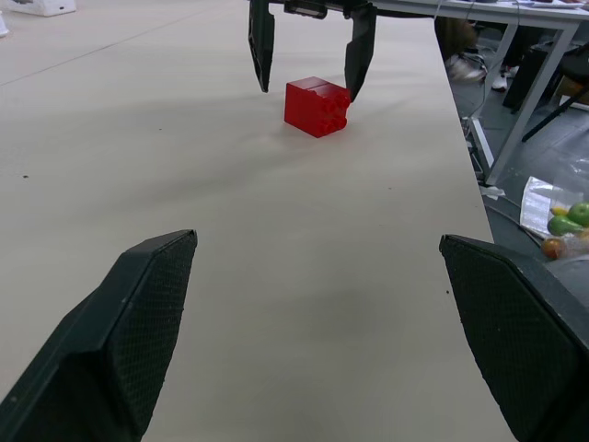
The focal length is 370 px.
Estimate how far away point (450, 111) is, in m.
0.335
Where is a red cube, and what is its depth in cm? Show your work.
Position in the image: (317, 105)
Endpoints: (286, 105), (346, 109)
Span in the image = sqrt((346 - 286)^2 + (109 - 105)^2) = 60 px
Physical span ≈ 4.7 cm
Depth = focal length * physical span / span in the image = 370 * 4.7 / 60 = 29.0 cm
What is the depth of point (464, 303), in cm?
8.8
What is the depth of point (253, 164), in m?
0.240
